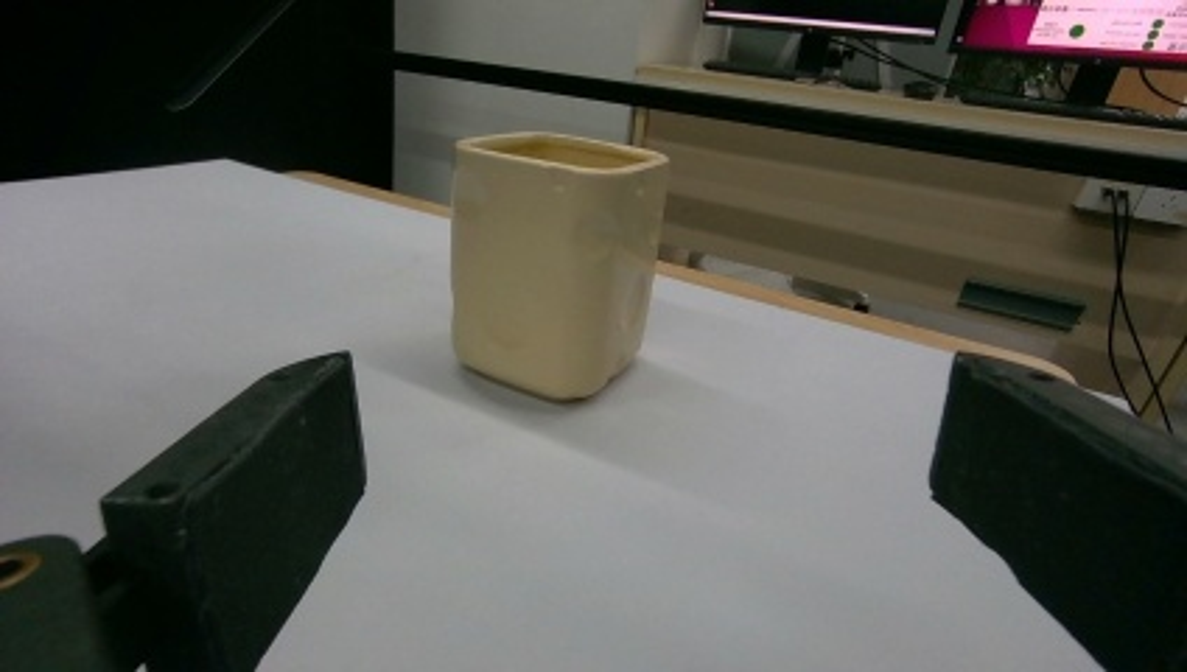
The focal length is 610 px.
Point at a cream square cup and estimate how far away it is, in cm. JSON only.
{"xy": [555, 281], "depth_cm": 25.5}
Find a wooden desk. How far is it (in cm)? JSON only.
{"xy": [900, 183], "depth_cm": 129.0}
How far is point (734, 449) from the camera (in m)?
0.27
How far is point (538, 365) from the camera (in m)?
0.28
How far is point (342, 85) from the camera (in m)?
1.29
